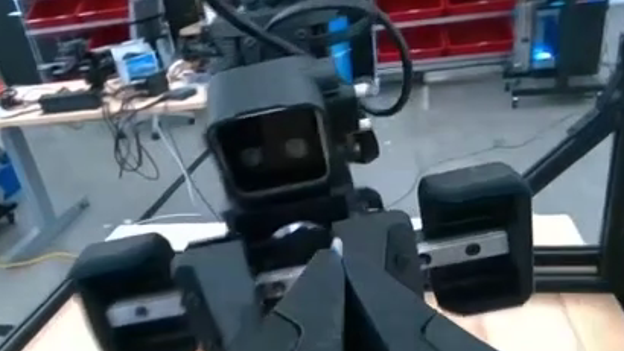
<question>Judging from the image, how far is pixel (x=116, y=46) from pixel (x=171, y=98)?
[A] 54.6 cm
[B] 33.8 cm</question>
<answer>[A] 54.6 cm</answer>
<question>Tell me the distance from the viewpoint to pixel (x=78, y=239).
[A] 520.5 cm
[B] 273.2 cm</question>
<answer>[B] 273.2 cm</answer>
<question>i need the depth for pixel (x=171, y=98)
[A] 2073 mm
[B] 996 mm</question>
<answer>[A] 2073 mm</answer>
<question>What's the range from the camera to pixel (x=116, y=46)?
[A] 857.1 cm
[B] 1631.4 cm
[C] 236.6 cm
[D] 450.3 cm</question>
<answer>[C] 236.6 cm</answer>
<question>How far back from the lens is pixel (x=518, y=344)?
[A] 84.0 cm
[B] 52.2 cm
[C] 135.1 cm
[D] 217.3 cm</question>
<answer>[B] 52.2 cm</answer>
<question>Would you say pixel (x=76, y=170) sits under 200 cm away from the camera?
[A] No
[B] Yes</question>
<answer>[A] No</answer>
